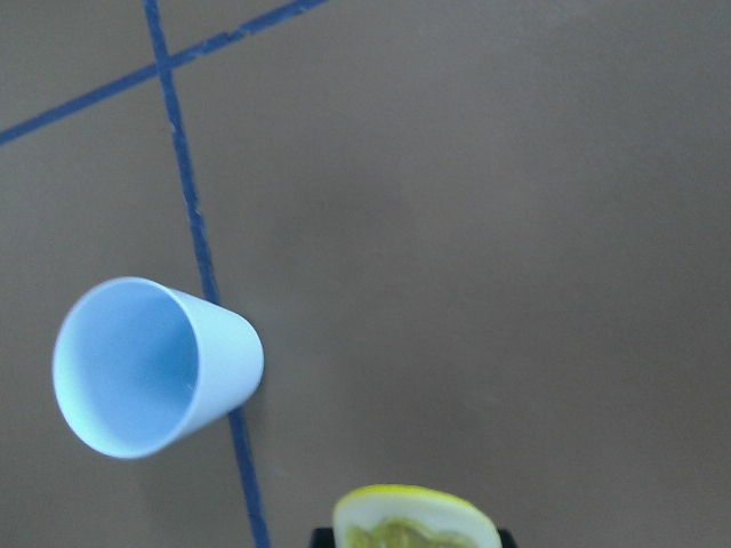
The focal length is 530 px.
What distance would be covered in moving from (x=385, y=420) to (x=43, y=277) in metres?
0.247

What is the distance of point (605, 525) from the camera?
0.825 feet

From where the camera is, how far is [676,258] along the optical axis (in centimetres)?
25.7

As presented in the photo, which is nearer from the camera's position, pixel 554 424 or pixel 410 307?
pixel 554 424

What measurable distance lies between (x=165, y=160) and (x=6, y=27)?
0.182m

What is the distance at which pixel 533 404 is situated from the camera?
26.5 cm

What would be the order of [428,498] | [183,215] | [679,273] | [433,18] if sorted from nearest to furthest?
[428,498], [679,273], [433,18], [183,215]

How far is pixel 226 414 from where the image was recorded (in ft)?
1.002

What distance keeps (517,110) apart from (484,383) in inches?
5.79

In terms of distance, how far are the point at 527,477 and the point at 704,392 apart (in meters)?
0.092

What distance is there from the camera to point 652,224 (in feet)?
0.858

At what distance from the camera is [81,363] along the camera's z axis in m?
0.252

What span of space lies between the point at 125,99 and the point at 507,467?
12.86 inches

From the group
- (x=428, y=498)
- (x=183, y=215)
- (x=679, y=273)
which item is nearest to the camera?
(x=428, y=498)

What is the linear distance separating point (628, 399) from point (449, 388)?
0.282ft

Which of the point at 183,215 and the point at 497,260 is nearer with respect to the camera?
the point at 497,260

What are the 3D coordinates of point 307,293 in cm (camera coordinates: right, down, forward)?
(-3.4, 1.2, 30.3)

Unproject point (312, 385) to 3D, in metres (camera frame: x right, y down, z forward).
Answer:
(-0.031, 0.063, 0.295)

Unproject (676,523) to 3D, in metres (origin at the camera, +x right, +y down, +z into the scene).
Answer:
(0.144, 0.117, 0.244)

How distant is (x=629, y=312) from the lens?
10.20 inches

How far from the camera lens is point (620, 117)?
0.891ft

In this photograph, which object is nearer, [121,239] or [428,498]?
[428,498]

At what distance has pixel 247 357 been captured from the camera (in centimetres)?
28.3
